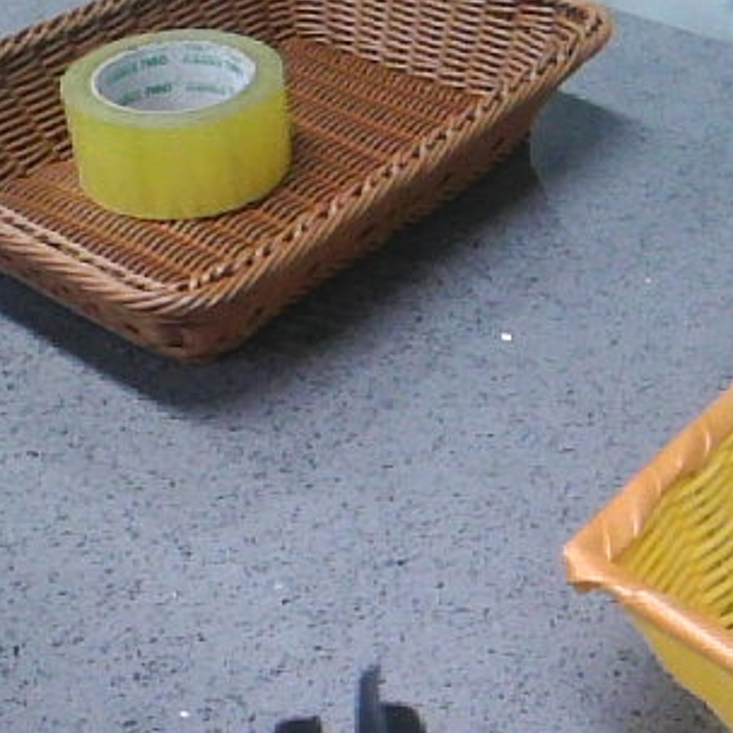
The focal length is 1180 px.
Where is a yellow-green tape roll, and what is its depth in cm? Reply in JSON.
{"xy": [138, 128], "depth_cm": 55.2}
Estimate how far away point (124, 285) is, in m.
0.460
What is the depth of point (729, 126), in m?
0.676
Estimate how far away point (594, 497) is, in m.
0.464
